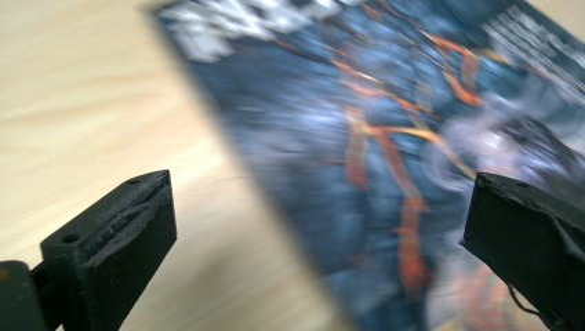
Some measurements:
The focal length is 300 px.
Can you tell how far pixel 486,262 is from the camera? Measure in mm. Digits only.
80
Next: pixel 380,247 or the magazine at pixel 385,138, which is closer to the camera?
pixel 380,247
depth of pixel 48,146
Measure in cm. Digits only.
13.2
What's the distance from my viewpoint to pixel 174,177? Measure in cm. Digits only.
12.6
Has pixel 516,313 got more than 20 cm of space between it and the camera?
Nope.
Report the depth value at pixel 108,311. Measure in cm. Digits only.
5.8
